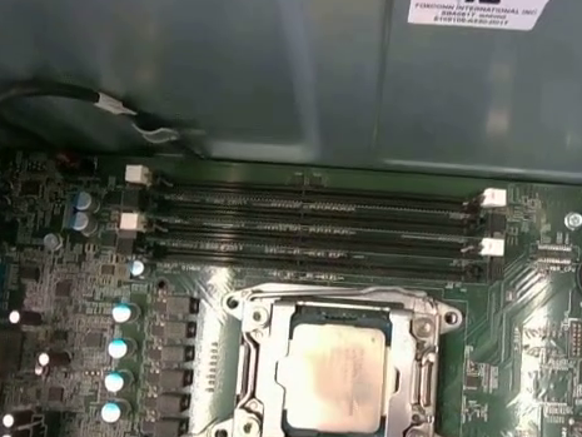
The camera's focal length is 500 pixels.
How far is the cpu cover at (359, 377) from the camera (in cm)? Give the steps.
Physical size ≈ 8.2 cm
Endpoints: (239, 371), (436, 382)
Apparent size = √((436 - 239)² + (382 - 371)²) = 197 px
Depth = focal length × physical size / apparent size = 500 × 8.2 / 197 = 20.8 cm
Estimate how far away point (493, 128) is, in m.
0.17
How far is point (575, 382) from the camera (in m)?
0.21
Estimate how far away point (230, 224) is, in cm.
21.6
